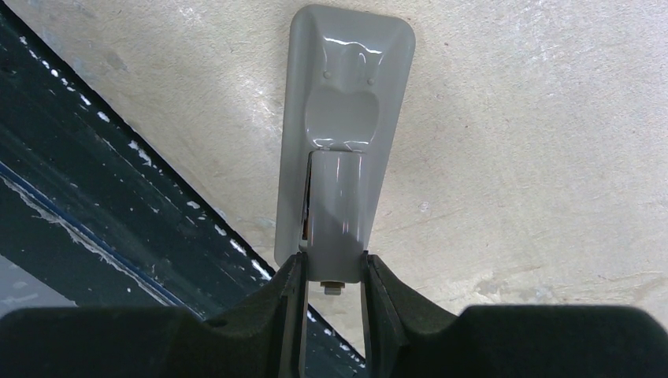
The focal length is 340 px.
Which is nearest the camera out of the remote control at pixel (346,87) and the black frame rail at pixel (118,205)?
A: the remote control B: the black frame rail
A
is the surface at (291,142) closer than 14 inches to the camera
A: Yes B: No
A
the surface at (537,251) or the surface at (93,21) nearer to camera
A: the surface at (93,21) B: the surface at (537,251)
A
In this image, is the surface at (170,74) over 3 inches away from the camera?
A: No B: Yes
B
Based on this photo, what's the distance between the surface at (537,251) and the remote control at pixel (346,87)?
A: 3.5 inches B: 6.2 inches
B
